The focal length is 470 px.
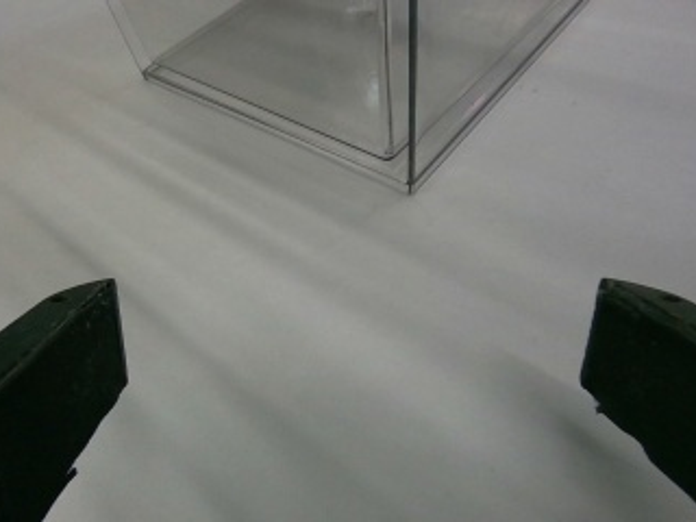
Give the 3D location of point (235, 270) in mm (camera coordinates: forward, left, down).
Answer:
(146, 35, 3)

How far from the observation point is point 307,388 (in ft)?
0.394

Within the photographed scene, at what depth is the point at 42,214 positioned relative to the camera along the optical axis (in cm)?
17.3

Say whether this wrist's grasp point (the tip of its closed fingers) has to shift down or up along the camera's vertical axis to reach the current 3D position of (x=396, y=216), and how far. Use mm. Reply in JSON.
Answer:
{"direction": "up", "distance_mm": 21}

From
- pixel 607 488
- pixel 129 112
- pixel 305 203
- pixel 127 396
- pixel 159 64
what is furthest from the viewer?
pixel 159 64

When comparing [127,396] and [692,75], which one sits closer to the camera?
[127,396]

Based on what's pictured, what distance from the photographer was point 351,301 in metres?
0.135

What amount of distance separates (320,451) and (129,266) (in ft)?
0.292

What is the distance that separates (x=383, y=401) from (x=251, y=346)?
0.128 feet

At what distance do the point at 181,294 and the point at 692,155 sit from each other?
164 mm

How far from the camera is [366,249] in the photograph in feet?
0.477

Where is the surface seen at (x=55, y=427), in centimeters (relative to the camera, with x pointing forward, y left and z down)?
(6.0, 3.9, 2.2)

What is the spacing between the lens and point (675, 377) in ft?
0.247

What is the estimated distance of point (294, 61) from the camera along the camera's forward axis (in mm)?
215

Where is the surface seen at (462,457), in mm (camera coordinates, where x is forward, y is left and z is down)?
(107, -25, 44)

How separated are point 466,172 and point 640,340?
0.091 m

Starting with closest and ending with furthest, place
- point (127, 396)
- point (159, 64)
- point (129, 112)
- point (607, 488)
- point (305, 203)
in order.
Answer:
1. point (607, 488)
2. point (127, 396)
3. point (305, 203)
4. point (129, 112)
5. point (159, 64)

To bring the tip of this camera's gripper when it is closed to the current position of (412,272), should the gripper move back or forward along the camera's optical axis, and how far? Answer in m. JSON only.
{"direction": "forward", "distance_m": 0.026}

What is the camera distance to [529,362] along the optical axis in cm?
11.9

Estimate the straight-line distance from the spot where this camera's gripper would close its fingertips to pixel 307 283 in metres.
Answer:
0.029

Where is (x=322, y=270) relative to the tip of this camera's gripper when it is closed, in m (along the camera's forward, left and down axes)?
(0.030, 0.007, -0.003)

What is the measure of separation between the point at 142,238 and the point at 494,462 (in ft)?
0.417

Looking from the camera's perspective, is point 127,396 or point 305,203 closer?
point 127,396

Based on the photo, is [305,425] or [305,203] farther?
[305,203]

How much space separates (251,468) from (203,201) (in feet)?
0.313

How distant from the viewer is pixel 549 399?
11.3 cm

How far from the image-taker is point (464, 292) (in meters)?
0.133
